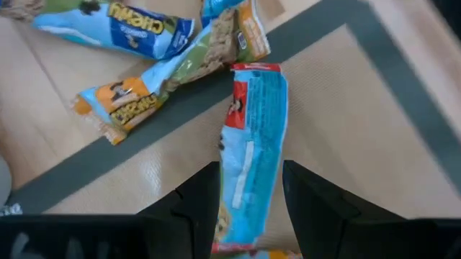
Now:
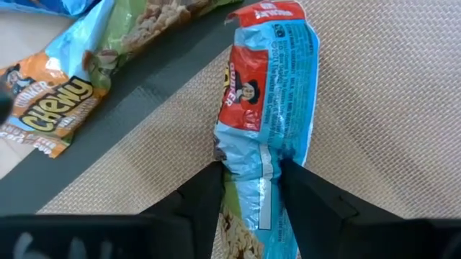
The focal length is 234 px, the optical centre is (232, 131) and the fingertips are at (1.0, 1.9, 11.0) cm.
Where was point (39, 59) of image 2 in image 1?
[137, 80]
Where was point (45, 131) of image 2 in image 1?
[118, 124]
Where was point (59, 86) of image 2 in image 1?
[142, 97]
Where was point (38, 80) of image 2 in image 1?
[132, 92]
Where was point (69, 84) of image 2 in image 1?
[148, 96]
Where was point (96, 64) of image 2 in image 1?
[165, 87]
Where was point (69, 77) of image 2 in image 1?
[150, 92]
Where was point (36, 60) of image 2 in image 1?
[134, 81]
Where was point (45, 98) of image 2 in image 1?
[130, 103]
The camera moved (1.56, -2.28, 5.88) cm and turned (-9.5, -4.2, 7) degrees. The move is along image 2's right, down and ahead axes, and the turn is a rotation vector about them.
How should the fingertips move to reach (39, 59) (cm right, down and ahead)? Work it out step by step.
In image 1: (137, 80)
Lens distortion: small
With the camera's turn undone = (137, 80) rotated by (9.5, 4.2, -7) degrees = (145, 51)
Shift in x = 145 - 39 = 106 px
Pixels from centre = 145 - 232 = -87 px
Depth = (focal length * move right - pixels from centre * move ahead) / shift = (234 * 1.56 - (-87) * 5.88) / 106 = (365.04 - (-511.56)) / 106 = 876.6 / 106 = 8.3 cm
Right of the camera = (x - centre x) * depth / focal length = (39 - 232) * 8.3 / 234 = -6.8 cm
Down from the camera = (y - centre y) * depth / focal length = (59 - 131) * 8.3 / 234 = -2.6 cm
From the fingertips = (right, down, depth) - fingertips = (-6.8, -2.6, 8.3) - (1.0, 1.9, 11.0) = (-7.8, -4.5, -2.7) cm
If I closed now, would that point be between the fingertips? no
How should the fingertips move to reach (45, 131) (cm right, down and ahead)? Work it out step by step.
In image 1: (118, 124)
Lens distortion: small
With the camera's turn undone = (118, 124) rotated by (9.5, 4.2, -7) degrees = (135, 98)
Shift in x = 135 - 45 = 90 px
Pixels from centre = 135 - 232 = -97 px
Depth = (focal length * move right - pixels from centre * move ahead) / shift = (234 * 1.56 - (-97) * 5.88) / 90 = (365.04 - (-570.36)) / 90 = 935.4 / 90 = 10.4 cm
Right of the camera = (x - centre x) * depth / focal length = (45 - 232) * 10.4 / 234 = -8.3 cm
Down from the camera = (y - centre y) * depth / focal length = (131 - 131) * 10.4 / 234 = 0.0 cm
From the fingertips = (right, down, depth) - fingertips = (-8.3, 0.0, 10.4) - (1.0, 1.9, 11.0) = (-9.3, -1.9, -0.6) cm
If I closed now, would that point be between the fingertips? no
